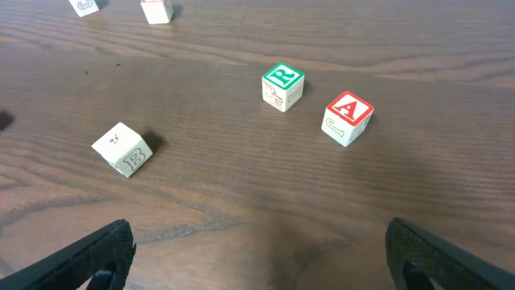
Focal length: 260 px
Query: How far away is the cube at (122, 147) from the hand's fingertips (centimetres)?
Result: I estimate 16.2 centimetres.
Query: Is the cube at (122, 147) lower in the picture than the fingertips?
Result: No.
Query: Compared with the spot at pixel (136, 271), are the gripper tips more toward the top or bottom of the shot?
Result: The gripper tips are nearer the top of the shot than the spot at pixel (136, 271).
